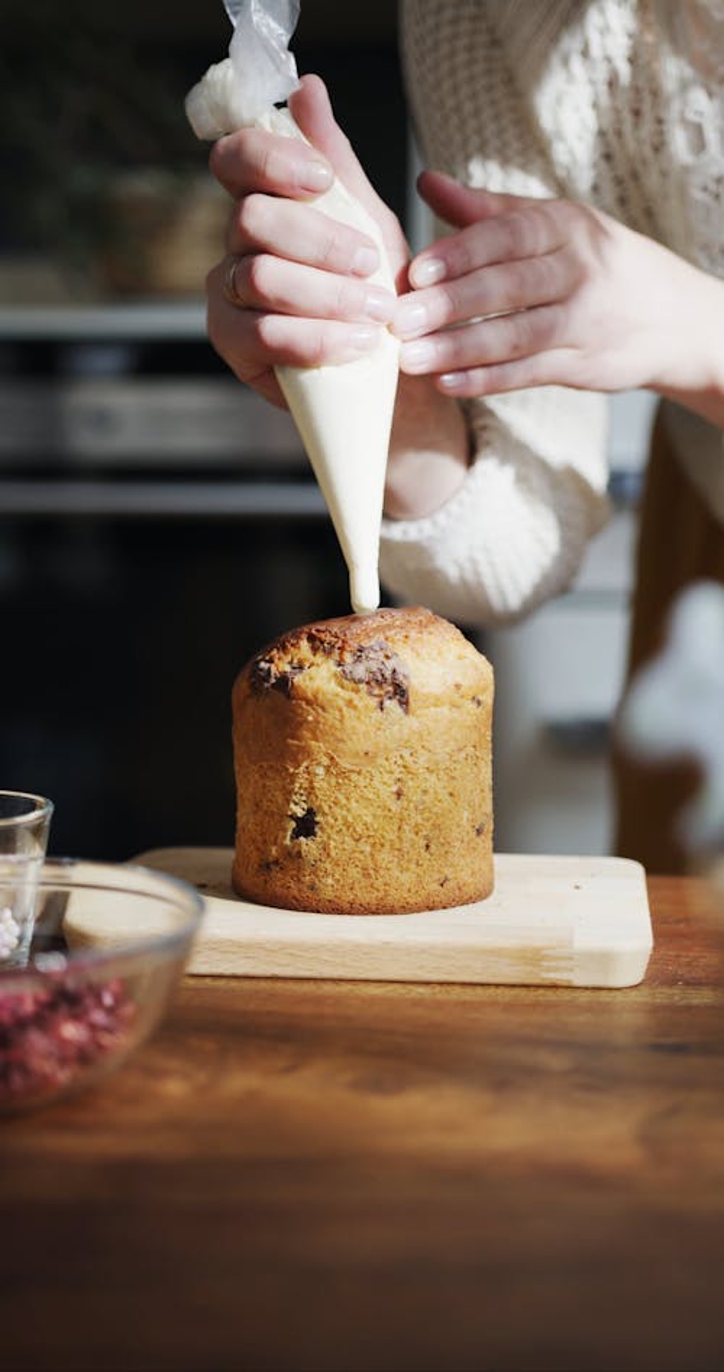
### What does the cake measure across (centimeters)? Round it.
10cm

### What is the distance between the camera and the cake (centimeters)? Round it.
84cm

